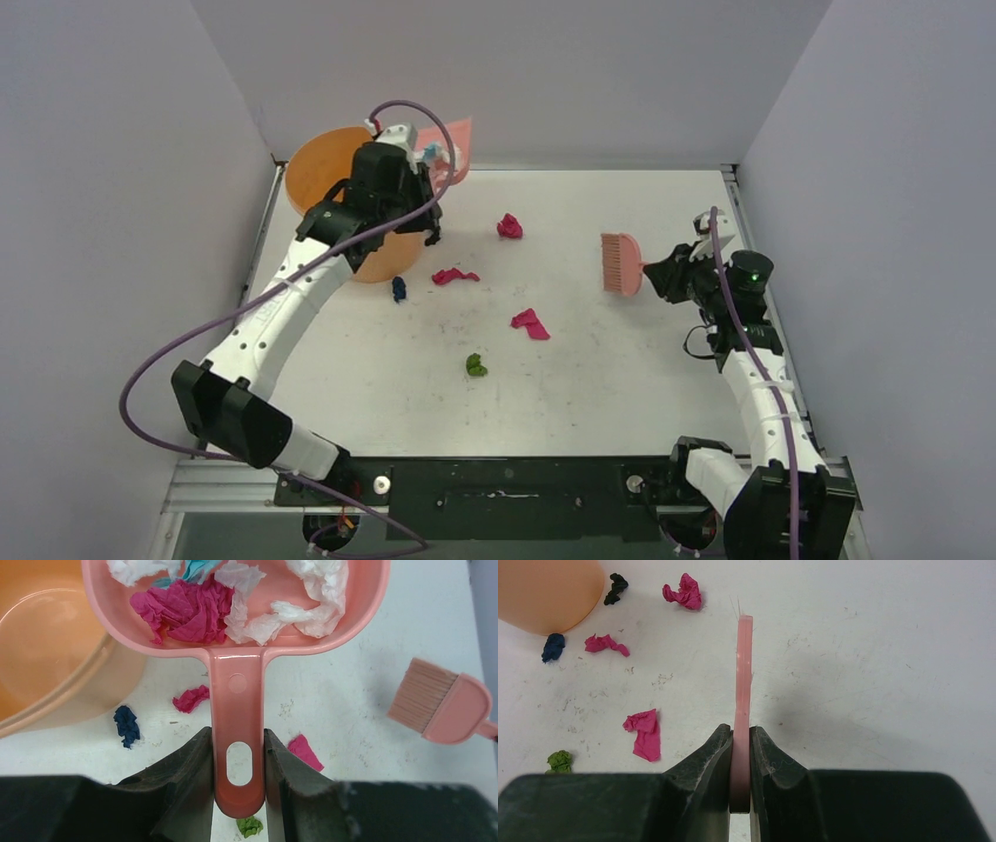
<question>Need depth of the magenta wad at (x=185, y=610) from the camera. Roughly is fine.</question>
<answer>5 in</answer>
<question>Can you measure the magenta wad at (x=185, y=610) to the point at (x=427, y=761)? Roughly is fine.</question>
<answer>24 in</answer>
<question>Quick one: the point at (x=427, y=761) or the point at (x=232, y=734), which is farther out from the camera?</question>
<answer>The point at (x=427, y=761)</answer>
